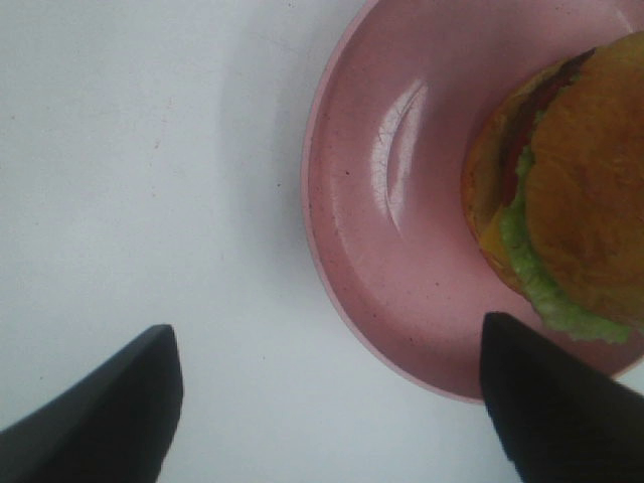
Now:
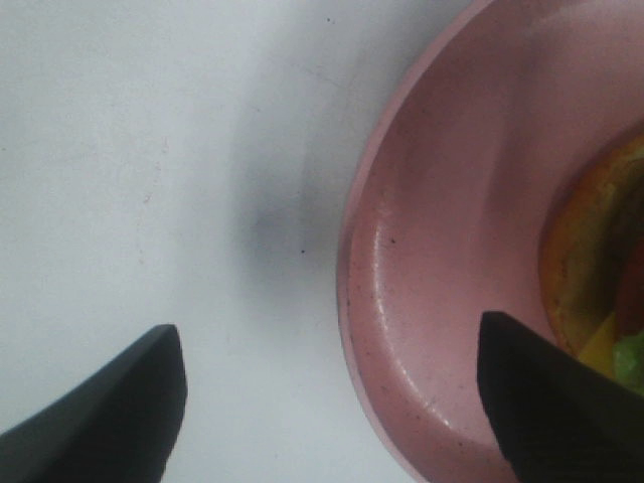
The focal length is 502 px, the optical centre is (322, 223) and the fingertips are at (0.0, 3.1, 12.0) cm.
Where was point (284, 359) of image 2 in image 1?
[268, 273]
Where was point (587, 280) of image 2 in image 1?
[490, 189]
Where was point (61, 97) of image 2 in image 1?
[91, 67]
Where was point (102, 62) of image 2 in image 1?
[121, 41]
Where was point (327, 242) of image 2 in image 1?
[296, 176]
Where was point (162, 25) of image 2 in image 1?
[166, 12]
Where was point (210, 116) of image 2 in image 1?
[203, 79]
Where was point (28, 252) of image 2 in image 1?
[67, 188]
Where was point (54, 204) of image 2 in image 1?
[86, 150]
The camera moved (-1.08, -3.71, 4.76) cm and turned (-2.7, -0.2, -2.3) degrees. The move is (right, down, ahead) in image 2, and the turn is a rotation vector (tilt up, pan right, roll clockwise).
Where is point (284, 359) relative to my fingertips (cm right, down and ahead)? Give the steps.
Match in image 1: (268, 273)
Lens distortion: small
Without the rotation = (268, 273) rotated by (2.7, 0.2, 2.3) degrees = (268, 247)
Shift in y = 247 − 359 = -112 px
Pixels from centre = 247 − 223 = 24 px
Depth = (focal length × move down − pixels from centre × move ahead) ÷ shift = (502 × (-3.71) − 24 × 4.76) ÷ (-112) = (-1862.42 − 114.24) ÷ (-112) = -1976.66 ÷ (-112) = 17.6 cm
Right of the camera = (x − centre x) × depth ÷ focal length = (284 − 322) × 17.6 ÷ 502 = -1.3 cm
Down from the camera = (y − centre y) × depth ÷ focal length = (359 − 223) × 17.6 ÷ 502 = 4.8 cm
From the fingertips = (right, down, depth) − fingertips = (-1.3, 4.8, 17.6) − (0.0, 3.1, 12.0) = (-1.3, 1.7, 5.6) cm
Would closing now pinch that exact spot? no
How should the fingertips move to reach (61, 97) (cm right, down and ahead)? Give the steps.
Match in image 1: (91, 67)
Lens distortion: small
Without the rotation = (91, 67) rotated by (2.7, 0.2, 2.3) degrees = (96, 32)
Shift in y = 32 − 97 = -65 px
Pixels from centre = 32 − 223 = -191 px
Depth = (focal length × move down − pixels from centre × move ahead) ÷ shift = (502 × (-3.71) − (-191) × 4.76) ÷ (-65) = (-1862.42 − (-909.16)) ÷ (-65) = -953.26 ÷ (-65) = 14.7 cm
Right of the camera = (x − centre x) × depth ÷ focal length = (61 − 322) × 14.7 ÷ 502 = -7.6 cm
Down from the camera = (y − centre y) × depth ÷ focal length = (97 − 223) × 14.7 ÷ 502 = -3.7 cm
From the fingertips = (right, down, depth) − fingertips = (-7.6, -3.7, 14.7) − (0.0, 3.1, 12.0) = (-7.6, -6.8, 2.7) cm
Would closing now pinch that exact spot? no
